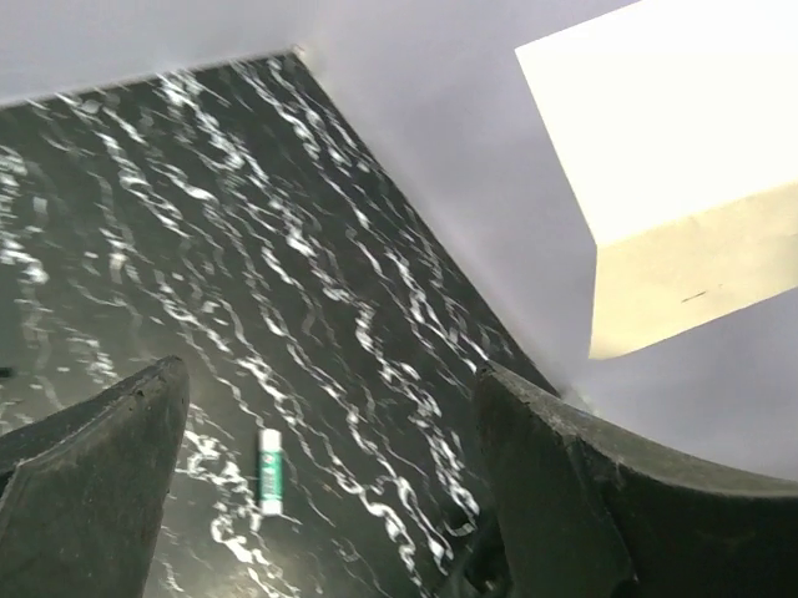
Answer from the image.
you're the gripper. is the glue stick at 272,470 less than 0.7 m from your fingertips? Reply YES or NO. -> YES
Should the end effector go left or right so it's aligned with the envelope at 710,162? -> The answer is right.
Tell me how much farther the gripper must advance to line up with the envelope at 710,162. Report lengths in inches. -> 2.5 in forward.
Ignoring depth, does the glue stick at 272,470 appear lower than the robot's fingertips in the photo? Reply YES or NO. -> YES.
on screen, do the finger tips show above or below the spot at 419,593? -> In the frame, the finger tips are above the spot at 419,593.
